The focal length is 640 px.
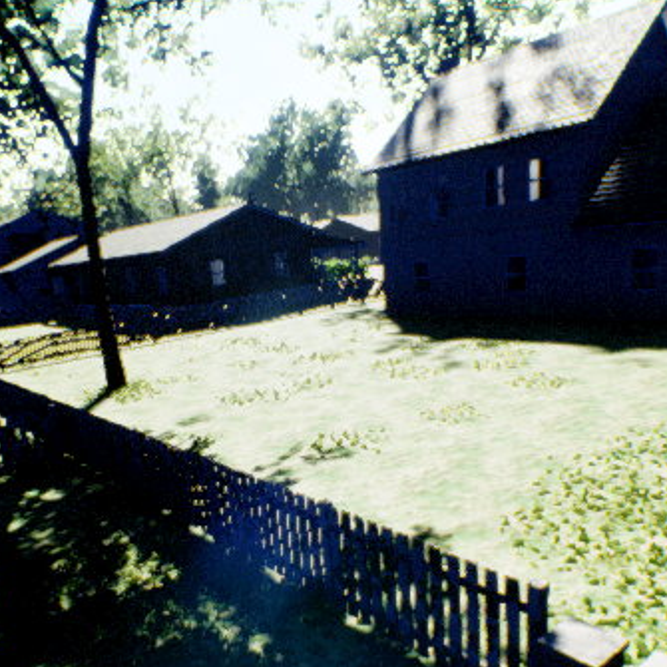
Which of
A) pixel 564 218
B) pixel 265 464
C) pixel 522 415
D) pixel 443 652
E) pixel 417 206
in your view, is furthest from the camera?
pixel 417 206

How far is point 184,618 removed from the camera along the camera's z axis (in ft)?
22.2

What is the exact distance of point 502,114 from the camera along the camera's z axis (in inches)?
1129

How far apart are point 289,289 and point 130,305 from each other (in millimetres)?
11529

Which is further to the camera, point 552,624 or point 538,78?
point 538,78

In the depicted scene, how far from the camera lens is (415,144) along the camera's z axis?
3169 cm

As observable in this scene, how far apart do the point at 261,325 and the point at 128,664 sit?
94.5ft

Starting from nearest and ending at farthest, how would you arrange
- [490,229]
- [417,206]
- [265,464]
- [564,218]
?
[265,464], [564,218], [490,229], [417,206]

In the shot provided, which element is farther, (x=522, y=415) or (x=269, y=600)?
(x=522, y=415)

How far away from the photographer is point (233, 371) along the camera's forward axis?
21957mm

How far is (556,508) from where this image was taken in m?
9.10

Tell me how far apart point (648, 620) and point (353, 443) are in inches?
274

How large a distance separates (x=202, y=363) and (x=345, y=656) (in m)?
19.1

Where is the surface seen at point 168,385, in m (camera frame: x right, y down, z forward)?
(-5.49, 1.75, 20.58)

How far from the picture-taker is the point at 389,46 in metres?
44.0

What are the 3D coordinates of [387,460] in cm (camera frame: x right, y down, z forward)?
(96, 238, 1162)

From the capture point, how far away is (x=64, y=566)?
26.8 feet

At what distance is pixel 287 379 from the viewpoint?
19.8 meters

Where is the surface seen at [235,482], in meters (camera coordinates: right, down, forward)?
(-1.27, 1.95, 7.98)

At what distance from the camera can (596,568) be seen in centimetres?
741

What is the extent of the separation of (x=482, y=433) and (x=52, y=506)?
8292mm

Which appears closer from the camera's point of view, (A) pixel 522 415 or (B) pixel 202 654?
(B) pixel 202 654

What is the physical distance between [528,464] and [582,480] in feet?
3.56
